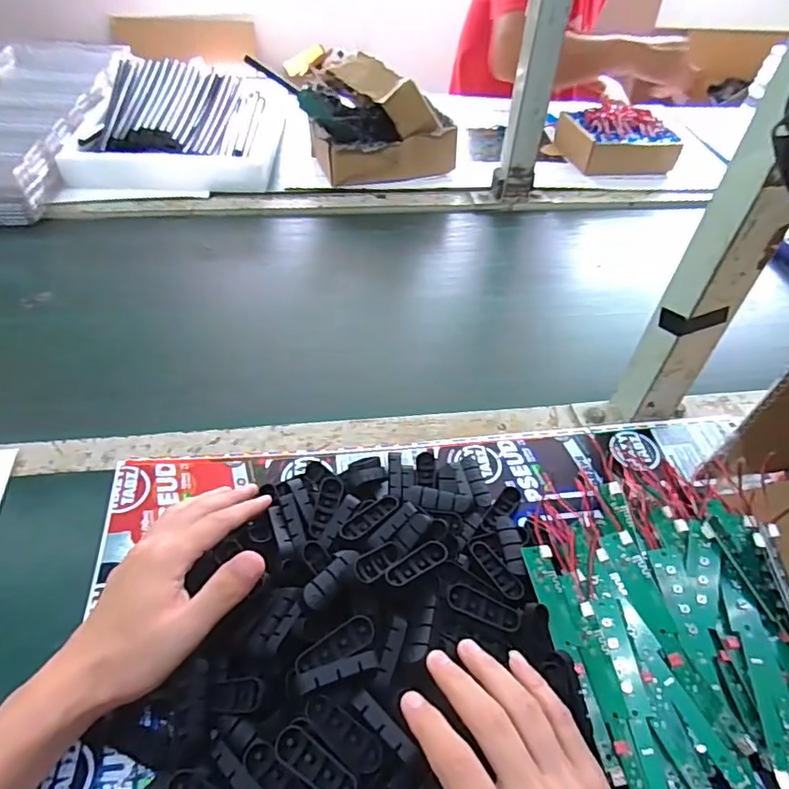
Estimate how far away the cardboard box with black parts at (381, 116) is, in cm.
85.5
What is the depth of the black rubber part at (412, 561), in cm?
36.5
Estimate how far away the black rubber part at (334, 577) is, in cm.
34.2
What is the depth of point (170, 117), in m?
0.873
